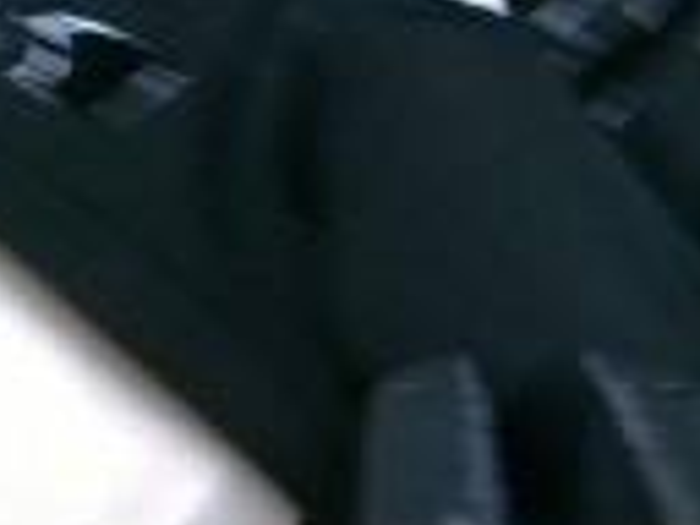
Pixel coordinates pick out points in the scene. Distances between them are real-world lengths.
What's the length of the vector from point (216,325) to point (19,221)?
roughly 0.9 inches

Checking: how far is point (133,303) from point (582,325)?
roughly 1.7 inches

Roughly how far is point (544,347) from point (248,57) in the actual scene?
roughly 2.0 inches

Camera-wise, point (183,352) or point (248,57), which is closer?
point (183,352)

